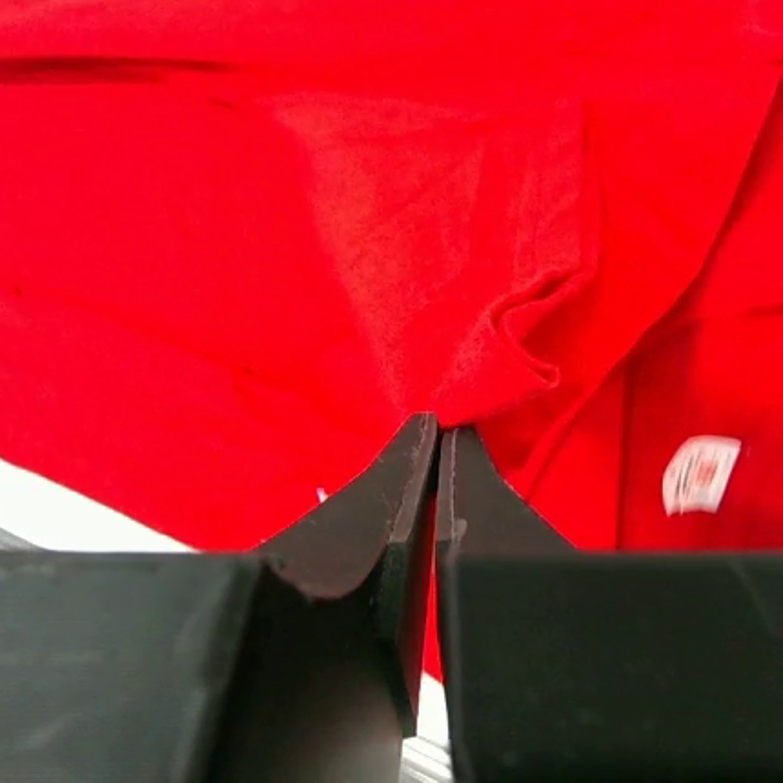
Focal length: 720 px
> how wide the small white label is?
approximately 21 millimeters
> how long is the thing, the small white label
approximately 31 millimeters
